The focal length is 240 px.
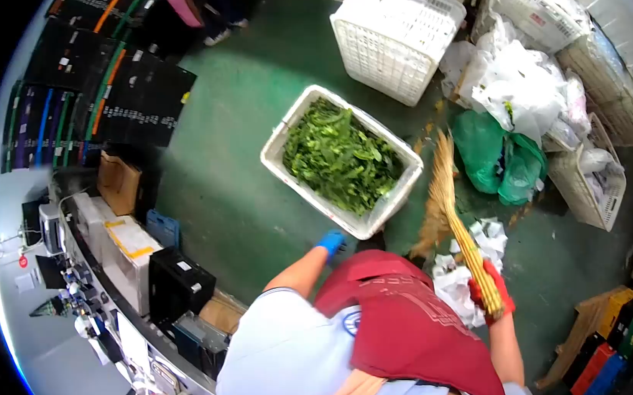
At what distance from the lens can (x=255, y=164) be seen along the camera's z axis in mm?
1379

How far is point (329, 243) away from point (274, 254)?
3.136 ft

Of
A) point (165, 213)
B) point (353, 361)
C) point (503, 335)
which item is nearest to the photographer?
point (353, 361)

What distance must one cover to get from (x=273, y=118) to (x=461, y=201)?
116.7cm

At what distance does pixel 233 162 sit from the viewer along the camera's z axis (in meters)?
1.419

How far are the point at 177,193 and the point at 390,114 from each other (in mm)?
1617

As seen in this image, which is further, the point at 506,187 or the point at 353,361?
the point at 506,187

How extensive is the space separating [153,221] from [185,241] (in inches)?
13.43

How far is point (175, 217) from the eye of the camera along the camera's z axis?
1.626 meters

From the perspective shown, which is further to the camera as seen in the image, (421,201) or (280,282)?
(421,201)

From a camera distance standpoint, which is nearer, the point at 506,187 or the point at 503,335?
the point at 503,335

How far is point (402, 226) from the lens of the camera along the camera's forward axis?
1180 millimetres

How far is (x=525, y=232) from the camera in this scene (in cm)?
97.6

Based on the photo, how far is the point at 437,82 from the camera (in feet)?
3.654

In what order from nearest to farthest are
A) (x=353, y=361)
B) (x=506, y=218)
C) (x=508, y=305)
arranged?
(x=353, y=361) → (x=508, y=305) → (x=506, y=218)

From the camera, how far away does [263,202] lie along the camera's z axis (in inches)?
54.82

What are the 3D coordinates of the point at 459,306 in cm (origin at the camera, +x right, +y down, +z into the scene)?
(78.3, 61.2, 102.6)

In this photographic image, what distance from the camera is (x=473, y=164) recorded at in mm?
931

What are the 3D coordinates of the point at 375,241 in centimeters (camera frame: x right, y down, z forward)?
(32.8, 24.9, 127.7)

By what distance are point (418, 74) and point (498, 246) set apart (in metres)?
1.015

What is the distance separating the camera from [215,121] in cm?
138.7

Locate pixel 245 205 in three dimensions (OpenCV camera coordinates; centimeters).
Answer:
(-45.7, 4.9, 145.5)

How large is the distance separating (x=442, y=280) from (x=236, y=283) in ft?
4.594
